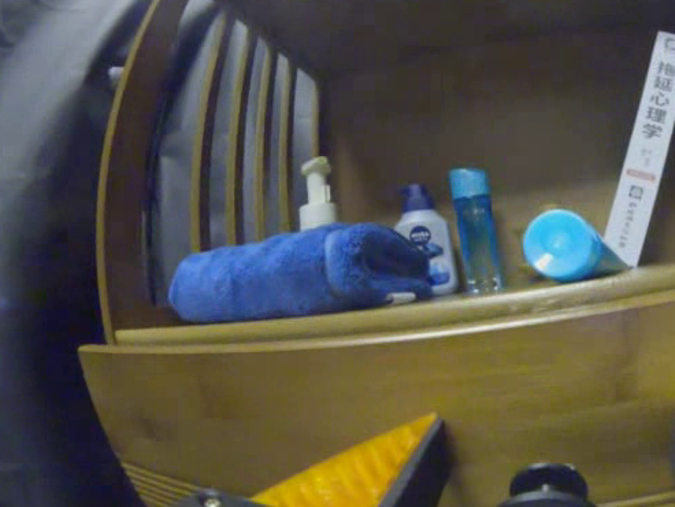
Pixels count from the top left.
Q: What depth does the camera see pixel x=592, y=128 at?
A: That's 46.5 centimeters.
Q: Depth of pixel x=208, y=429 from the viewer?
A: Looks like 22.0 centimeters.
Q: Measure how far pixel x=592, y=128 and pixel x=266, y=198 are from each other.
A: approx 41.3 centimeters
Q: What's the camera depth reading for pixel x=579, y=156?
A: Estimated at 47.0 centimeters.
